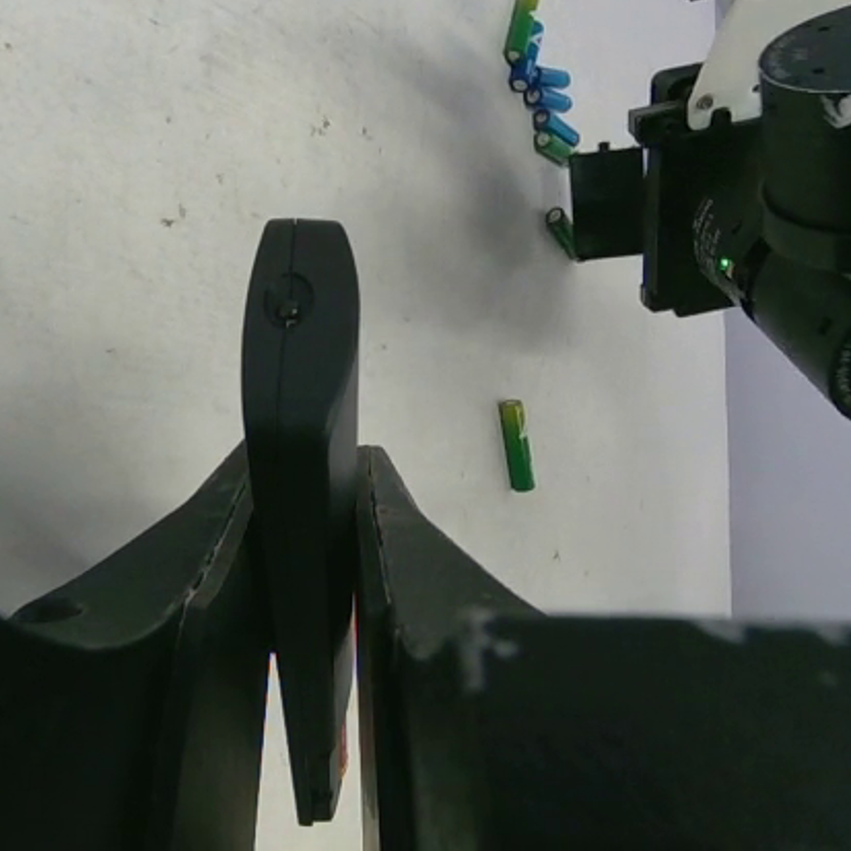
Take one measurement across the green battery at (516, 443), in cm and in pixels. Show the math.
Real size ≈ 4.5 cm
Edges: (510, 399), (523, 491)
Size in pixels = √((523 - 510)² + (491 - 399)²) = 93 px
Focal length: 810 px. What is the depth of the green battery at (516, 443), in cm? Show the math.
Depth = focal length · real size / size in pixels = 810 · 4.5 / 93 = 39.2 cm
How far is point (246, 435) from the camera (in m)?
0.090
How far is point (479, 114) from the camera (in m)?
0.377
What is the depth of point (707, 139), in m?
0.295
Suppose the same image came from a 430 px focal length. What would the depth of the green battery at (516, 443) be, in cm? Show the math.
Depth = focal length · real size / size in pixels = 430 · 4.5 / 93 = 20.8 cm
